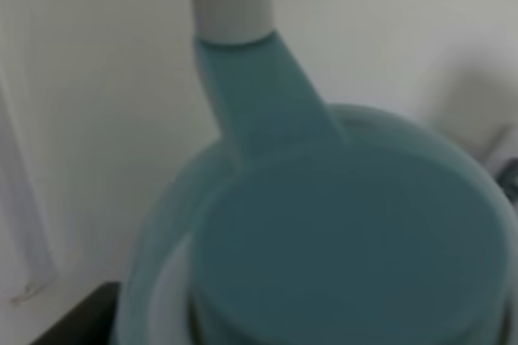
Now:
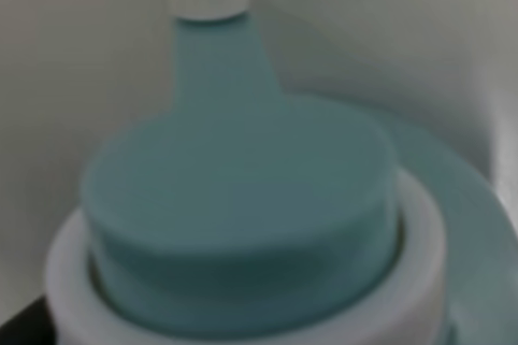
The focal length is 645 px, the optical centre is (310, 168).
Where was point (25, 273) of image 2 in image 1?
[101, 212]
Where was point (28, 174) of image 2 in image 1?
[110, 160]
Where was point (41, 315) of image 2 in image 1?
on the gripper
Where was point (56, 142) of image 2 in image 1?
[123, 145]
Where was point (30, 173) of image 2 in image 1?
[111, 160]
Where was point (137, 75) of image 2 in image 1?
[158, 114]
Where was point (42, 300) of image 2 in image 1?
on the gripper
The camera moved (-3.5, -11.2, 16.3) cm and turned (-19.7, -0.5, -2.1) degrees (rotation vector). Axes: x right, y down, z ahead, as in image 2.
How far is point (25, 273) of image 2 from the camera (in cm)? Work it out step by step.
In image 1: (101, 212)
Lens distortion: small
Without the rotation = (101, 212) rotated by (19.7, 0.5, 2.1) degrees = (102, -22)
Disparity in y = -22 - 273 = -295 px
Pixels from centre = -22 - 168 = -190 px
Depth = (focal length * move down - pixels from centre * move ahead) / disparity = (645 * (-11.2) - (-190) * 16.3) / (-295) = (-7224 - (-3097)) / (-295) = -4127 / (-295) = 14.0 cm
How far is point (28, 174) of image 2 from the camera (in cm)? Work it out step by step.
In image 1: (110, 160)
Lens distortion: small
Without the rotation = (110, 160) rotated by (19.7, 0.5, 2.1) degrees = (107, -80)
Disparity in y = -80 - 174 = -254 px
Pixels from centre = -80 - 168 = -248 px
Depth = (focal length * move down - pixels from centre * move ahead) / disparity = (645 * (-11.2) - (-248) * 16.3) / (-254) = (-7224 - (-4042.4)) / (-254) = -3181.6 / (-254) = 12.5 cm
